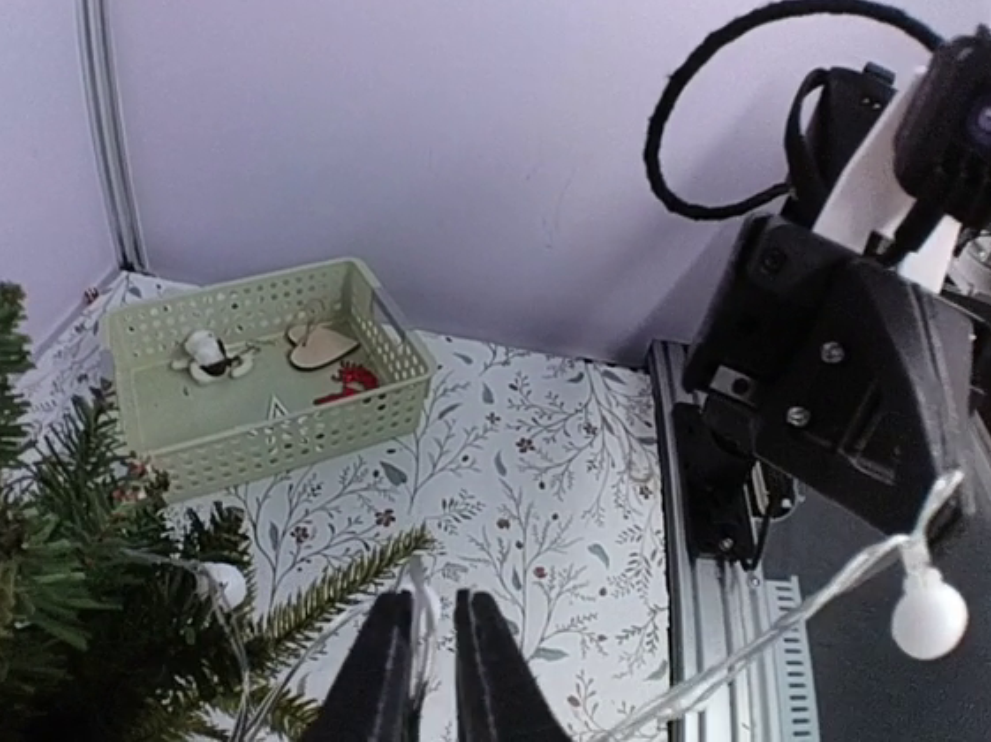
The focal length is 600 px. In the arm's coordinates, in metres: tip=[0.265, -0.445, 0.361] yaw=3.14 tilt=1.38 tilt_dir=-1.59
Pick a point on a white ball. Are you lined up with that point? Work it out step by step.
White ball: pixel (223, 573)
Where the gripper would land if lowered vertically: below the image
Offset right in the image ~ -0.056 m
Offset up in the image ~ 0.037 m
Image right, in the arm's axes = (cos(yaw), sin(yaw)) = (cos(3.14), sin(3.14)) = (-1.000, 0.002)
Image up, in the arm's axes = (-sin(yaw), cos(yaw)) = (-0.002, -1.000)
Move = offset right * image right + offset up * image up = -0.056 * (-1.000, 0.002) + 0.037 * (-0.002, -1.000) = (0.056, -0.037) m
Goal = tip + move = (0.265, -0.445) + (0.056, -0.037) = (0.321, -0.482) m
Length of the move = sqrt(0.056**2 + (-0.037)**2) = 0.067 m
Lined up (within 0.02 m)? 0.067 >= 0.02, so no
